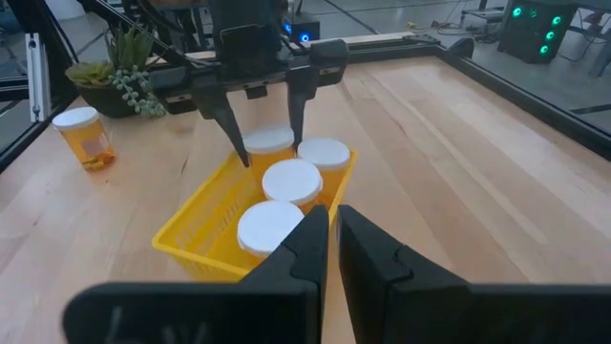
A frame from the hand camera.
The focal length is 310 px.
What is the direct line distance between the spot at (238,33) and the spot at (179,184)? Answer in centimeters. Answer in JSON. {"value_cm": 18.0}
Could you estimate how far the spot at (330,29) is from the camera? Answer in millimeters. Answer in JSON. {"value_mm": 3589}
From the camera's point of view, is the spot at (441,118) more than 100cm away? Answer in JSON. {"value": false}
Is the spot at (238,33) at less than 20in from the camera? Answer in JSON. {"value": true}
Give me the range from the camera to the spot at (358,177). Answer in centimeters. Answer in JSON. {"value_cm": 34.9}
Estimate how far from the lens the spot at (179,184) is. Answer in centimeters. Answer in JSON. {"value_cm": 34.8}
